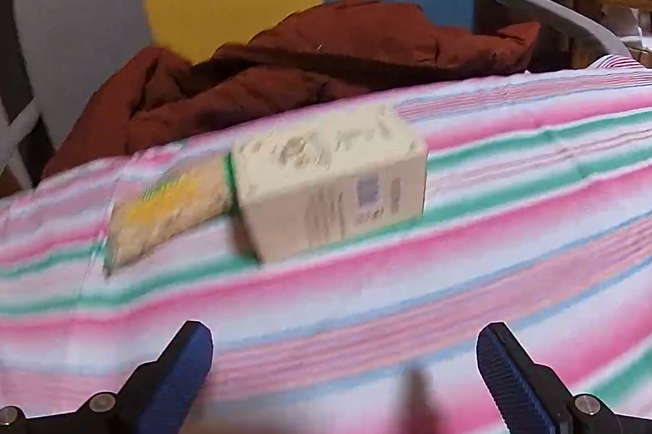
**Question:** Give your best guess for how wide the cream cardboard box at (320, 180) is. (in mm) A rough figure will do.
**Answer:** 95 millimetres

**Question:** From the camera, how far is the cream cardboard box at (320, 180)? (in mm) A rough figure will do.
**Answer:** 174 millimetres

